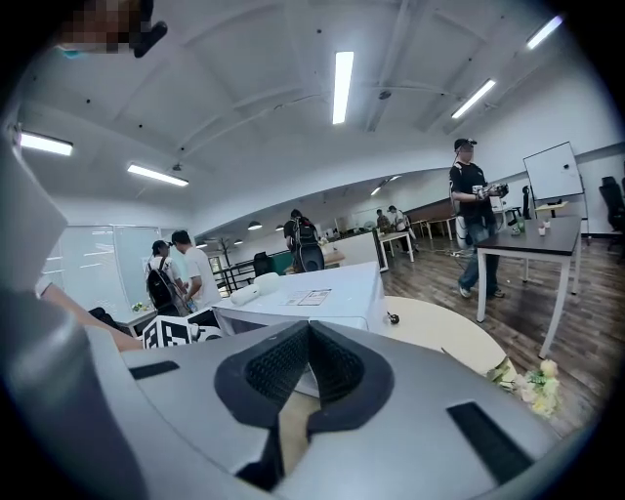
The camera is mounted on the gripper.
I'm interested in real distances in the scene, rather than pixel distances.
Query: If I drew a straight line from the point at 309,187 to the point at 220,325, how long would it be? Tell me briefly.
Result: Estimated: 3.36 metres.
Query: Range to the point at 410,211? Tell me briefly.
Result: About 4.52 metres.
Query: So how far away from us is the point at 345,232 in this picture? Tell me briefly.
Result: It's roughly 4.76 metres from the lens.
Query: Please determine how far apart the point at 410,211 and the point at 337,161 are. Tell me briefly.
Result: About 3.28 metres.
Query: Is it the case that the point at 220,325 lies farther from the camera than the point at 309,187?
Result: No.
